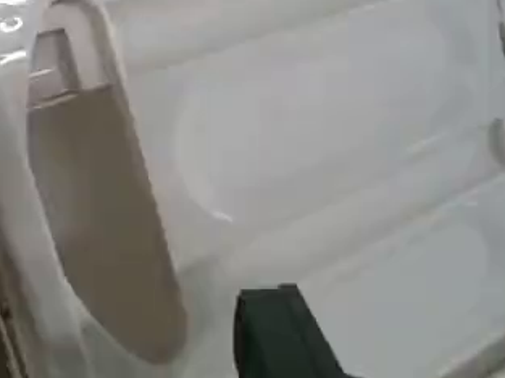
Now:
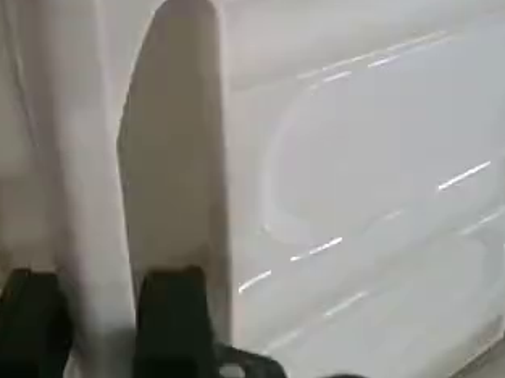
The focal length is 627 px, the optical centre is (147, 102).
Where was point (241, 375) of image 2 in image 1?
on the gripper
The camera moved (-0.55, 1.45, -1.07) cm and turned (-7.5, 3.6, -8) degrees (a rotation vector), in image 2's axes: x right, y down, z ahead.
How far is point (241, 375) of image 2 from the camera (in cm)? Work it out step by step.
Same point in image 1: it moves with the camera, so can't triangulate
Depth by eye ≈ 10.1 cm
